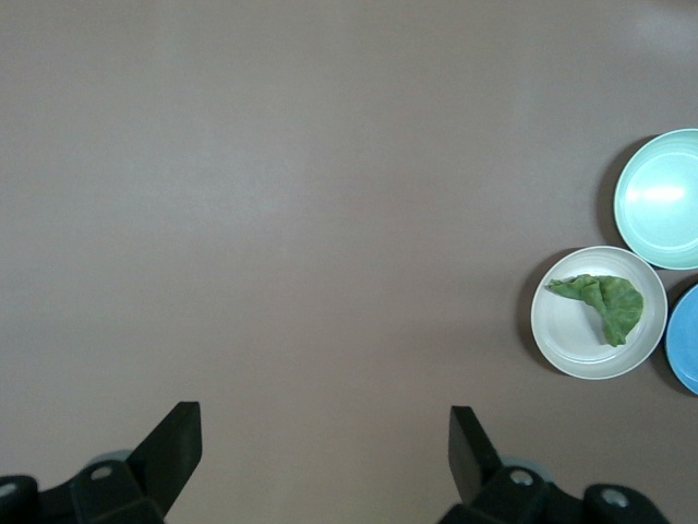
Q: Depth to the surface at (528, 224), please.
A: around 62.6 centimetres
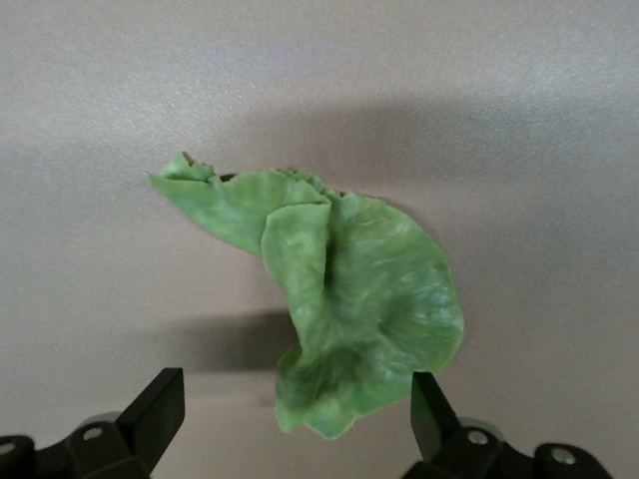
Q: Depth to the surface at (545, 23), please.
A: around 14.4 centimetres
